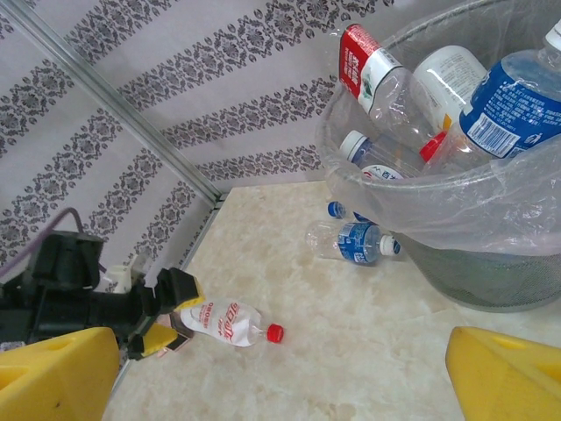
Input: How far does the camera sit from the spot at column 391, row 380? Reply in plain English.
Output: Looks like 45 cm.
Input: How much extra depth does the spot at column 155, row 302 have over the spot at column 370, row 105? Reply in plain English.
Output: Roughly 10 cm farther from the camera.
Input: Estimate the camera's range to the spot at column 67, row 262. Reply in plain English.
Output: Around 38 cm.
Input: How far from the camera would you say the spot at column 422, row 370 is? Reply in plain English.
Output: Depth: 44 cm.
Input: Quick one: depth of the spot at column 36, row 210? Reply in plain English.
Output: Close to 71 cm.
